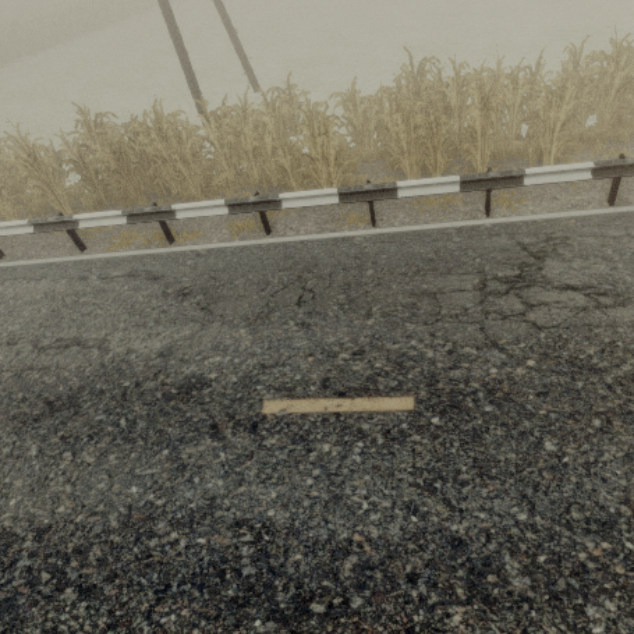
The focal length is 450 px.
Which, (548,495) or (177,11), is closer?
(548,495)

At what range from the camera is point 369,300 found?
6344 millimetres

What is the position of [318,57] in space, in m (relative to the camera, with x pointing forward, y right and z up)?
(19.38, 0.13, 11.57)

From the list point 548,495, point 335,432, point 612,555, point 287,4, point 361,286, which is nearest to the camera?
point 612,555

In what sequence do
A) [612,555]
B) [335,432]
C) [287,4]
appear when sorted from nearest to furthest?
1. [612,555]
2. [335,432]
3. [287,4]

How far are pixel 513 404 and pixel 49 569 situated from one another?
16.1ft

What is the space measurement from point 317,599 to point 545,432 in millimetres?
2654

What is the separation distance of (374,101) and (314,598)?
9.78 m

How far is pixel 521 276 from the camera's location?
605 cm

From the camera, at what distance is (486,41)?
55.1 ft

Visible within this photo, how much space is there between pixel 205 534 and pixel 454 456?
2.55 metres

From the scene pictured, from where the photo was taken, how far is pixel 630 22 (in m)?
15.2

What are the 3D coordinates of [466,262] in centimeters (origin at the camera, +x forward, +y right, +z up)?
(652, 227, 83)

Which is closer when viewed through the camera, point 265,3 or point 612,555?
point 612,555

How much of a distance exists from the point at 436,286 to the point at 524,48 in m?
14.4

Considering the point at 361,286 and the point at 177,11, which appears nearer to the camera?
the point at 361,286

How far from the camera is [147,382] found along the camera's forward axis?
20.0ft

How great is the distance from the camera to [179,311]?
23.2 feet

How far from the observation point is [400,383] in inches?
205

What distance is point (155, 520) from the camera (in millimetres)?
4728

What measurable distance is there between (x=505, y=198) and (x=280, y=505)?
6.22 m

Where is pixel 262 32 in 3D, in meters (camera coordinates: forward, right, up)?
(24.84, -2.99, 16.15)

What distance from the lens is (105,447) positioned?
18.0ft
